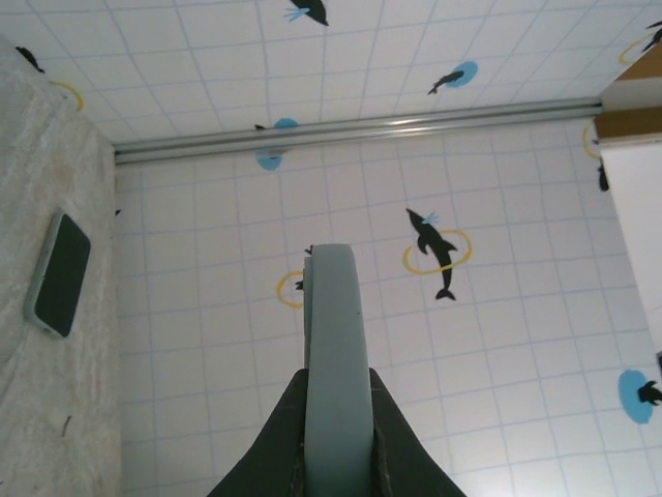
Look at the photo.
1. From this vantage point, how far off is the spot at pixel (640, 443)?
71.7 cm
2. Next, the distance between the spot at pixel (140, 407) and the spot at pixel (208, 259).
27.3 cm
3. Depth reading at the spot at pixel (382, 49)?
59.5 cm
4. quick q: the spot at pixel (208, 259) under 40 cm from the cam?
nope
